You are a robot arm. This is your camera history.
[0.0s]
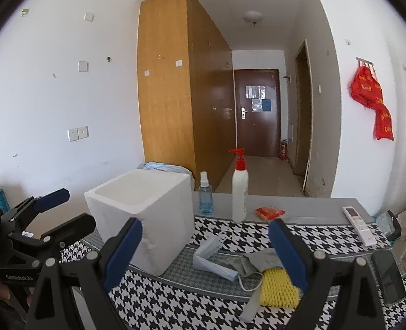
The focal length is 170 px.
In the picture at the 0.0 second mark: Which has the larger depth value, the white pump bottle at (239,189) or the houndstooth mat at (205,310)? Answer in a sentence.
Out of the white pump bottle at (239,189) and the houndstooth mat at (205,310), the one further from the camera is the white pump bottle.

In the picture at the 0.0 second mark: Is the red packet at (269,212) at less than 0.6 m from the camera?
Yes

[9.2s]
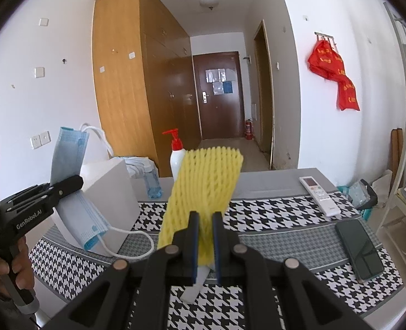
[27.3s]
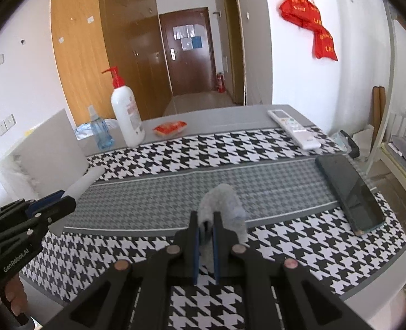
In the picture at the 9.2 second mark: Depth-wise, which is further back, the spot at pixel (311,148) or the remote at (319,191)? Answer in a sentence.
Measured from the camera, the farther of the spot at pixel (311,148) and the remote at (319,191) is the spot at pixel (311,148).

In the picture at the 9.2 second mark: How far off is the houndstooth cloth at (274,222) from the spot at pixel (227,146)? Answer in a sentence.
A string stretched from the spot at pixel (227,146) to the houndstooth cloth at (274,222) would measure 3.067 m.

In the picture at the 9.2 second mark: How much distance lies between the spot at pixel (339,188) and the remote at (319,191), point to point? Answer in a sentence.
As the crow flies, the spot at pixel (339,188) to the remote at (319,191) is 1.388 m.

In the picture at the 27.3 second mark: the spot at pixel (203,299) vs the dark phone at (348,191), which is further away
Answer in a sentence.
Between the dark phone at (348,191) and the spot at pixel (203,299), the one that lies farther from the camera is the dark phone at (348,191).

